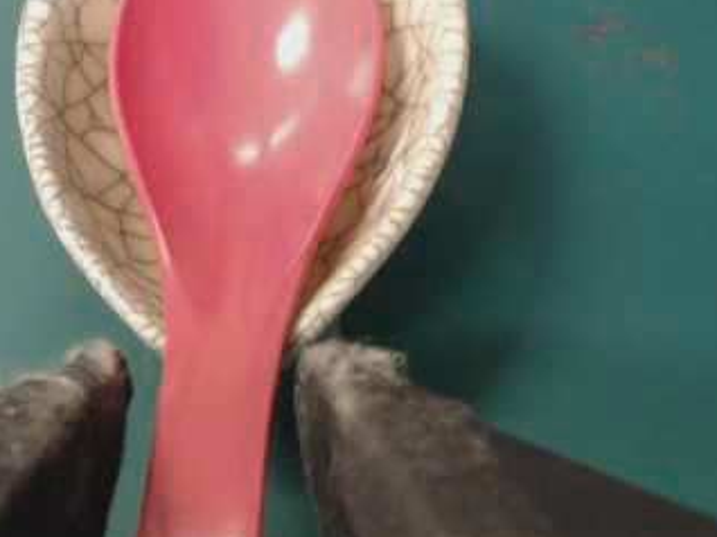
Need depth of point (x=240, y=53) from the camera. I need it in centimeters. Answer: 21.0 cm.
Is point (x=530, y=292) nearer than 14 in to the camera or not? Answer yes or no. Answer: Yes.
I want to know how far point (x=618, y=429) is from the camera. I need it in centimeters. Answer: 20.2 cm.
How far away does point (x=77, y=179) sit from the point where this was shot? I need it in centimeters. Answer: 20.1 cm.
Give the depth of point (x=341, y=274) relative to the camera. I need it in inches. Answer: 7.5 in.
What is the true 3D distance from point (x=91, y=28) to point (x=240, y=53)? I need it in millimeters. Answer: 23 mm.
